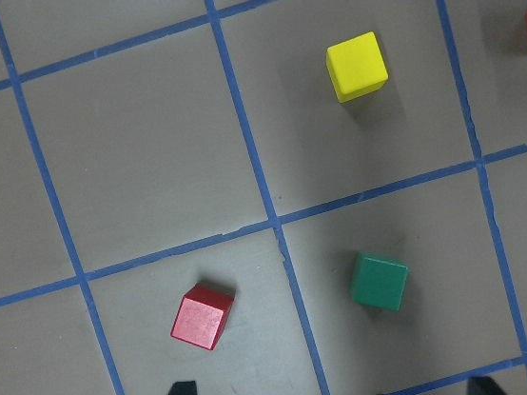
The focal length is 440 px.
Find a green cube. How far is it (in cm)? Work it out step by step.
Pixel: (380, 278)
Edges: (353, 275), (403, 287)
Apparent size = √((403 − 353)² + (287 − 275)²) = 51 px
Real size ≈ 5.3 cm
Depth = focal length × real size / apparent size = 440 × 5.3 / 51 = 45.7 cm
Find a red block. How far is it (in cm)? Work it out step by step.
Pixel: (204, 309)
Edges: (192, 344), (211, 290)
Apparent size = √((211 − 192)² + (344 − 290)²) = 57 px
Real size ≈ 6.4 cm
Depth = focal length × real size / apparent size = 440 × 6.4 / 57 = 49.4 cm
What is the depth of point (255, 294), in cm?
51.7
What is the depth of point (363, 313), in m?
0.515
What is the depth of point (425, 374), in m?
0.520
